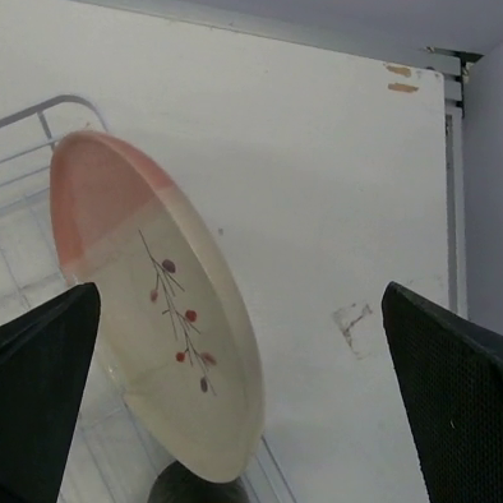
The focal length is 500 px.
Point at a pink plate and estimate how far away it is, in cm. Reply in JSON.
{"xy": [175, 332], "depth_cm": 26.1}
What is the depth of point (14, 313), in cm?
37.2
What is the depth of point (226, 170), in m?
0.433
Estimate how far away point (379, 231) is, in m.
0.447
